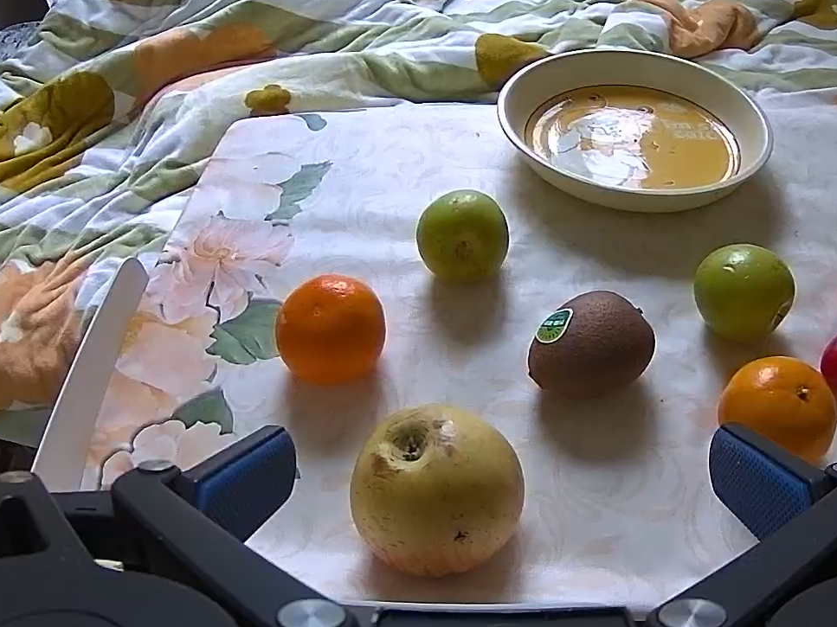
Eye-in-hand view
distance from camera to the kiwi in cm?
roughly 29.4 centimetres

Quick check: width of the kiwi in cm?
roughly 5.8 centimetres

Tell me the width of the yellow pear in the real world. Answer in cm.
roughly 6.7 centimetres

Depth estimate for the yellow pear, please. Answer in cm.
roughly 22.3 centimetres

